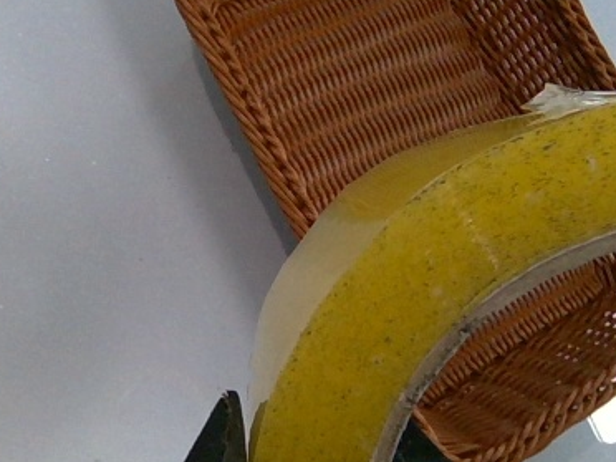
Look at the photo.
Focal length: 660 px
The picture puts pixel (x=125, y=227) at a depth of 361 millimeters.
The estimated depth of pixel (x=495, y=290) from the camera is 79 millimeters.
Seen from the camera, pixel (x=361, y=159) lies at a depth of 407 millimeters.
Relative to the camera, pixel (x=336, y=459) sits at a depth of 78 millimeters.
